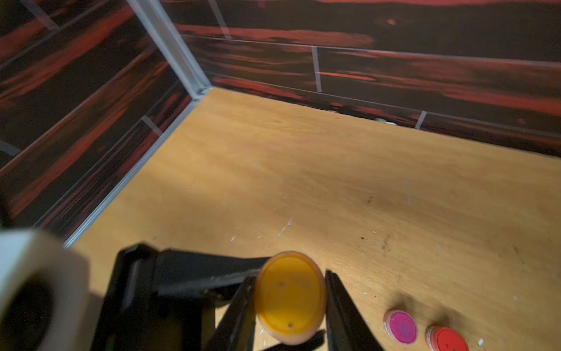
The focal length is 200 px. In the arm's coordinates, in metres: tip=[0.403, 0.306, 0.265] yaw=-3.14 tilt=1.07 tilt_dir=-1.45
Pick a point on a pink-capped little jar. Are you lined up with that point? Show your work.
Pink-capped little jar: at (400, 326)
Where the gripper would land, going straight down: (285, 285)
Gap right in the image ≈ 0.098 m
Gap up in the image ≈ -0.020 m
Image right, in the arm's axes = (cos(yaw), sin(yaw)) = (cos(-3.14), sin(-3.14)) = (-1.000, -0.002)
Image up, in the arm's axes = (-sin(yaw), cos(yaw)) = (0.002, -1.000)
Move = gap right · image right + gap up · image up = 0.098 · (-1.000, -0.002) + (-0.020) · (0.002, -1.000) = (-0.098, 0.020) m
Goal = tip + move = (0.403, 0.306) + (-0.098, 0.020) = (0.305, 0.326) m
Length of the move = √((-0.098)² + 0.020²) = 0.100 m
Lined up (within 0.02 m)? 0.100 ≥ 0.02, so no
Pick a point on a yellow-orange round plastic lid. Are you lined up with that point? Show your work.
Yellow-orange round plastic lid: at (289, 299)
Where the gripper would land, going straight down: (285, 285)
Gap right in the image ≈ 0.004 m
Gap up in the image ≈ -0.006 m
Image right, in the arm's axes = (cos(yaw), sin(yaw)) = (cos(-3.14), sin(-3.14)) = (-1.000, -0.002)
Image up, in the arm's axes = (-sin(yaw), cos(yaw)) = (0.002, -1.000)
Move = gap right · image right + gap up · image up = 0.004 · (-1.000, -0.002) + (-0.006) · (0.002, -1.000) = (-0.004, 0.006) m
Goal = tip + move = (0.403, 0.306) + (-0.004, 0.006) = (0.399, 0.312) m
Length of the move = √((-0.004)² + 0.006²) = 0.007 m
Lined up (within 0.02 m)? 0.007 < 0.02, so yes
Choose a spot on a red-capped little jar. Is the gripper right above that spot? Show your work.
Red-capped little jar: at (446, 338)
Where the gripper would land, going straight down: (285, 285)
Gap right in the image ≈ 0.145 m
Gap up in the image ≈ -0.030 m
Image right, in the arm's axes = (cos(yaw), sin(yaw)) = (cos(-3.14), sin(-3.14)) = (-1.000, -0.002)
Image up, in the arm's axes = (-sin(yaw), cos(yaw)) = (0.002, -1.000)
Move = gap right · image right + gap up · image up = 0.145 · (-1.000, -0.002) + (-0.030) · (0.002, -1.000) = (-0.145, 0.030) m
Goal = tip + move = (0.403, 0.306) + (-0.145, 0.030) = (0.258, 0.336) m
Length of the move = √((-0.145)² + 0.030²) = 0.148 m
Lined up (within 0.02 m)? 0.148 ≥ 0.02, so no
